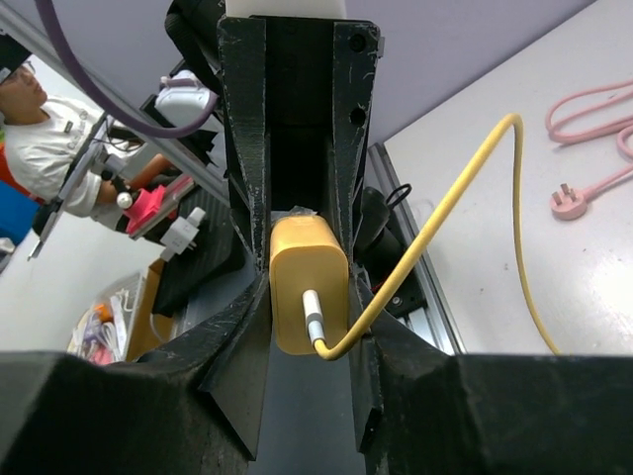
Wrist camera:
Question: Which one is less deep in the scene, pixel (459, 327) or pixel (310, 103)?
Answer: The nearer one is pixel (310, 103).

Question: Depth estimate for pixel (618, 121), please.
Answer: I'd estimate 486 mm.

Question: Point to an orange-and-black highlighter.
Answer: The camera can't see the orange-and-black highlighter from here.

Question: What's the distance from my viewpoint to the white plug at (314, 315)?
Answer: The depth is 125 mm.

